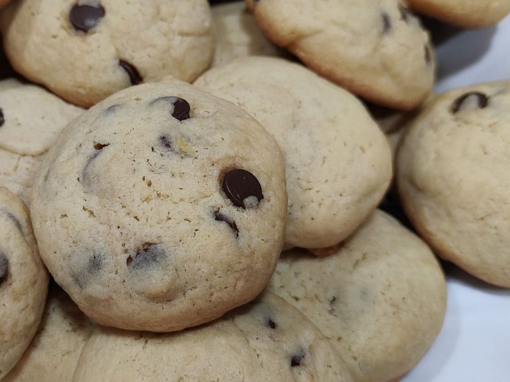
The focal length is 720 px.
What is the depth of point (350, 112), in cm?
19.9
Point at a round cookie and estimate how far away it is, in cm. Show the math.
Position in the image: (161, 208)
Endpoints: (42, 254), (282, 161)
Size in pixels = sqrt((282 - 42)**2 + (254 - 161)**2) = 257 px
Real size ~ 5.7 cm
Distance from the camera = focal length * real size / size in pixels = 720 * 5.7 / 257 = 16.0 cm
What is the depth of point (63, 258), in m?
0.16
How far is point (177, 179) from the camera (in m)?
0.16
